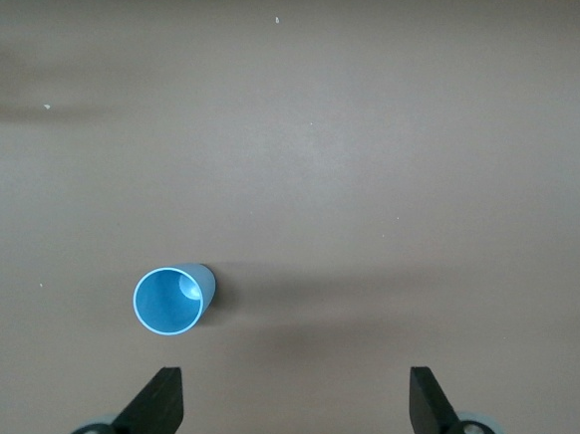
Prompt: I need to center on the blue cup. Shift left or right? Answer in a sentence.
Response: It's left for the blue cup.

